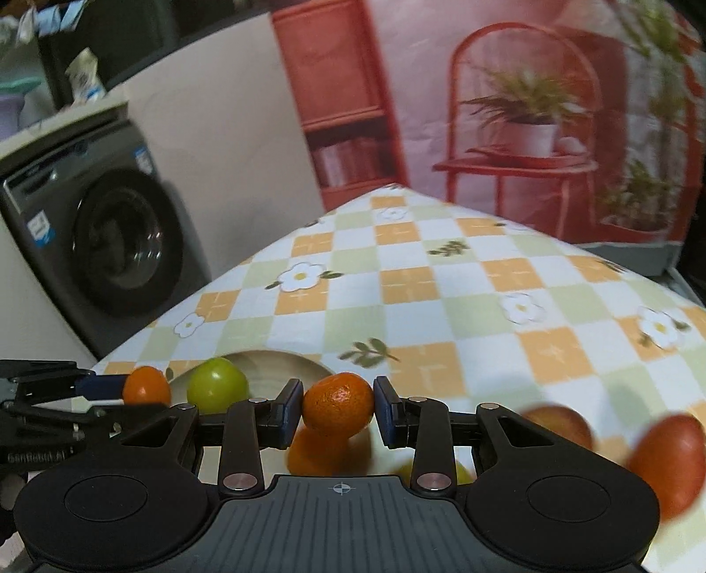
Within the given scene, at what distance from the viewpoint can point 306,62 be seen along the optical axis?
0.551 metres

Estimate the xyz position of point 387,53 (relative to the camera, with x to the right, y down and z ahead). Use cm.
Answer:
(10.3, -52.4, 52.6)

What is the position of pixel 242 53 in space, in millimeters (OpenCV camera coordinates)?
(-296, -788, 763)

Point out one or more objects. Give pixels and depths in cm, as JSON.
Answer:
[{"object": "smaller mandarin", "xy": [339, 404], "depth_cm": 12.9}]

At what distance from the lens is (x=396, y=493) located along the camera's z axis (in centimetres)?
5.5

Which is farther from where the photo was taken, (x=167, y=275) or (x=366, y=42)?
(x=167, y=275)

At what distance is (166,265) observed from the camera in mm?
1023

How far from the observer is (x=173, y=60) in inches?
30.19

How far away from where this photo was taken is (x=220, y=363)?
22.6 cm

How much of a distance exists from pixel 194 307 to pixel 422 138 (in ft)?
1.932

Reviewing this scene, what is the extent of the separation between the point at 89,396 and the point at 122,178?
3.083 ft

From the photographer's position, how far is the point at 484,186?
0.705 m

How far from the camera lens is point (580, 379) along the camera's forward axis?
196mm

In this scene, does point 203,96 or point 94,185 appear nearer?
point 94,185

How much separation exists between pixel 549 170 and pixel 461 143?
0.241m

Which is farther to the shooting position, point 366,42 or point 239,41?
point 239,41

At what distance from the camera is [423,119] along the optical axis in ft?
2.029

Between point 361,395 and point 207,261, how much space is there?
52.02 inches
